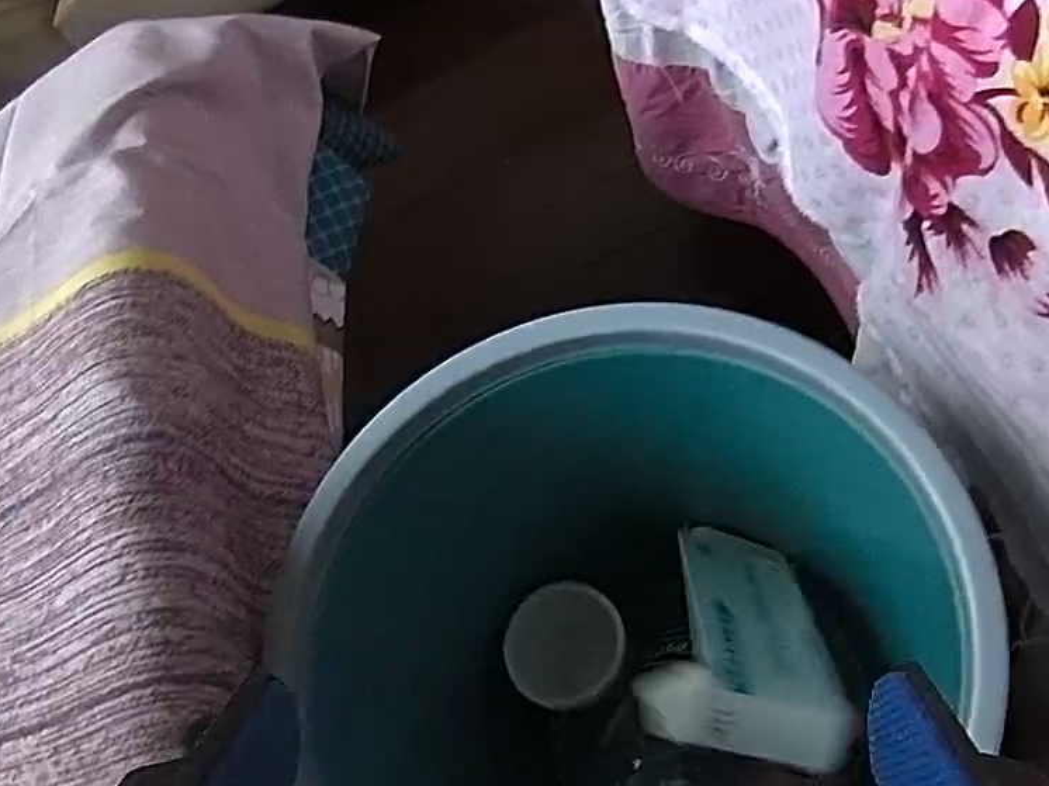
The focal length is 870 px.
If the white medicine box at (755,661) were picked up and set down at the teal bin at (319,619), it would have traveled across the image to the left.
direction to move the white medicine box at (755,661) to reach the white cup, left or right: left
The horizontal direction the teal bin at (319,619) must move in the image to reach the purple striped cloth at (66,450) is left.
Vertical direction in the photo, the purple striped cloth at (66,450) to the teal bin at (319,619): down.
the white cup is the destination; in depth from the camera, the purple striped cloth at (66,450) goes farther
